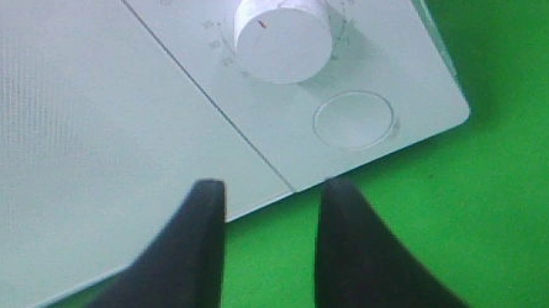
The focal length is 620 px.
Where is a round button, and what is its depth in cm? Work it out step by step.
Pixel: (354, 120)
Endpoints: (313, 120), (392, 120)
Size in pixels = 392 - 313 = 79 px
True size ≈ 3.4 cm
Depth = focal length × true size / size in pixels = 620 × 3.4 / 79 = 26.7 cm
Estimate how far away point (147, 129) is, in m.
0.265
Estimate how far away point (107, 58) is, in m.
0.242
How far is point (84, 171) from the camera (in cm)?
28.1
